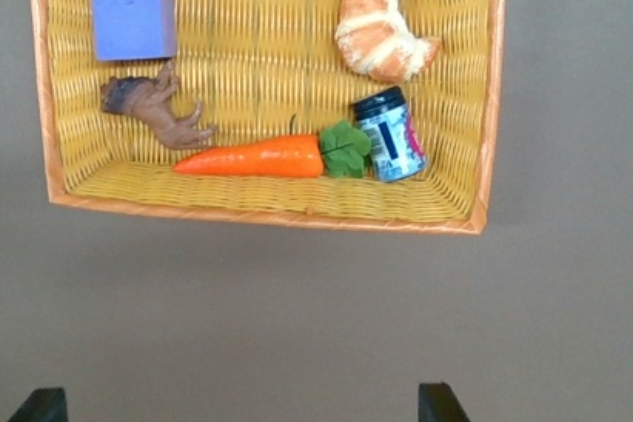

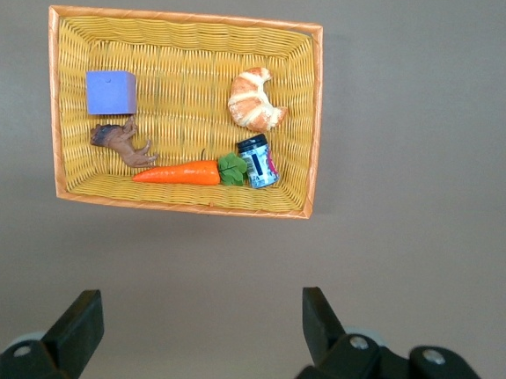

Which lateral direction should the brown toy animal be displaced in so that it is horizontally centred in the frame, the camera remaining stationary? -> right
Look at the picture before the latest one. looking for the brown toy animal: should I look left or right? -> left
